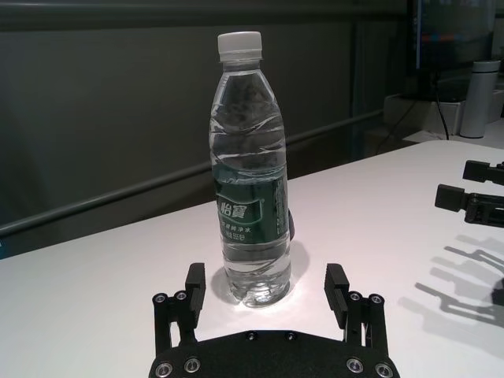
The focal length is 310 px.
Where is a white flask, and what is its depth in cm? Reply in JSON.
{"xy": [479, 99], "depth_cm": 88.3}
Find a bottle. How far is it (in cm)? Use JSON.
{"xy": [251, 182], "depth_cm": 23.5}
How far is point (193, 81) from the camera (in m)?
0.892
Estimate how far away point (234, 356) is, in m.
0.097
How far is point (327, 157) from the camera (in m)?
1.294
